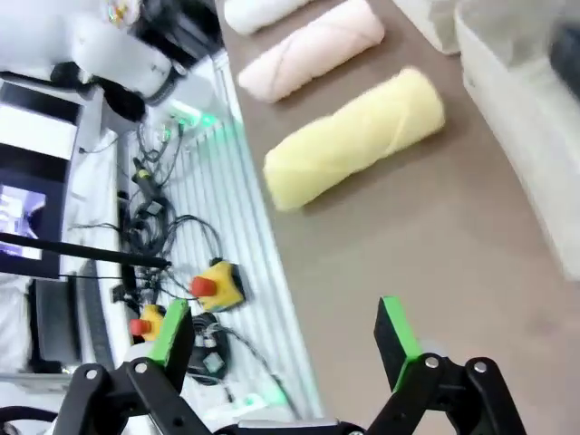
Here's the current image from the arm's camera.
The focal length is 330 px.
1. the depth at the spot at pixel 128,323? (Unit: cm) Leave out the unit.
80.0
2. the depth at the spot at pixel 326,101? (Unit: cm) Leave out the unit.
42.8
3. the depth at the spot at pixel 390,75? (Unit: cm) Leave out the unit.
38.2
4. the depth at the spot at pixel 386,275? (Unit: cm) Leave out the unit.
34.5
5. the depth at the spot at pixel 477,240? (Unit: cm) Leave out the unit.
29.7
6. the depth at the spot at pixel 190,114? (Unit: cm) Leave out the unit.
78.3
